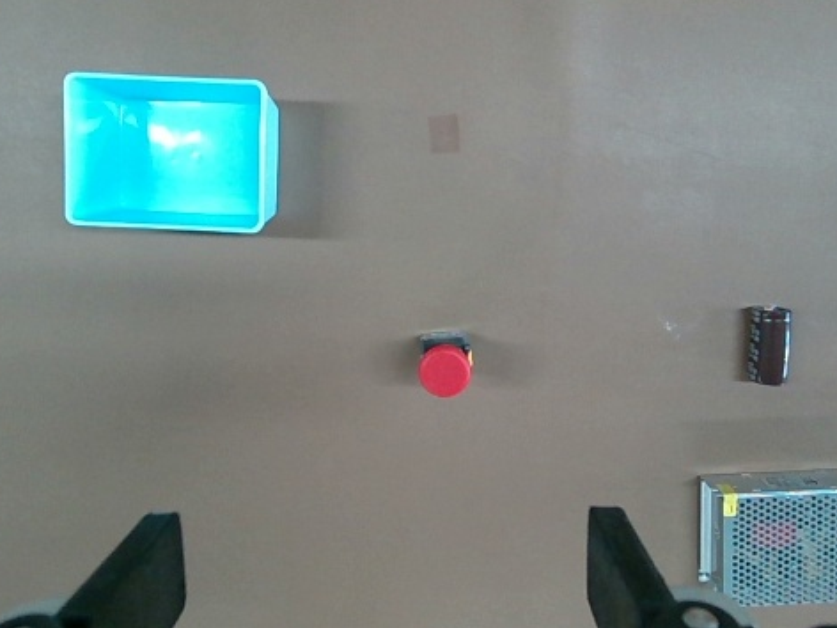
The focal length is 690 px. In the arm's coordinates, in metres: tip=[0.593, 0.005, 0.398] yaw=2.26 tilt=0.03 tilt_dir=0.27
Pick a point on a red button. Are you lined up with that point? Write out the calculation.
Red button: pixel (445, 366)
Spot straight below the gripper: (427, 283)
Gap right in the picture ~ 0.014 m
Gap up in the picture ~ -0.052 m
Picture right, in the arm's axes = (cos(yaw), sin(yaw)) = (cos(2.26), sin(2.26)) = (-0.636, 0.772)
Picture up, in the arm's axes = (-sin(yaw), cos(yaw)) = (-0.772, -0.636)
Move = gap right * picture right + gap up * picture up = 0.014 * (-0.636, 0.772) + (-0.052) * (-0.772, -0.636) = (0.031, 0.044) m
Target = tip + move = (0.593, 0.005) + (0.031, 0.044) = (0.624, 0.049) m
Distance to move = sqrt(0.031**2 + 0.044**2) = 0.054 m
Lined up (within 0.02 m)? 0.054 >= 0.02, so no
